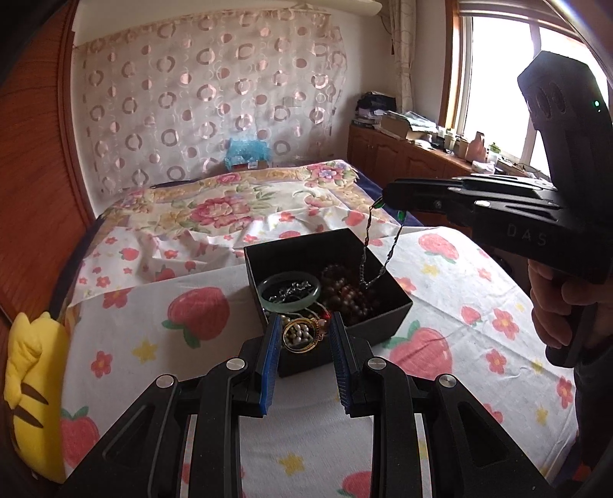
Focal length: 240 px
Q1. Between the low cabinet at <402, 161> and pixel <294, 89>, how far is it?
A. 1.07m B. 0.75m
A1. A. 1.07m

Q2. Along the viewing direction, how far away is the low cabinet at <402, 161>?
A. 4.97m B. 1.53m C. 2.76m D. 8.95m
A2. B. 1.53m

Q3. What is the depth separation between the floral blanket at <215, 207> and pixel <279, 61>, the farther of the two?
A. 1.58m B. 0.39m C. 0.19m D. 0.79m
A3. B. 0.39m

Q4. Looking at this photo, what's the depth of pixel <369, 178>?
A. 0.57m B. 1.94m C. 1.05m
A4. B. 1.94m

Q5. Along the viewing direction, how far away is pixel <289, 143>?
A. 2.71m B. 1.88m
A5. B. 1.88m

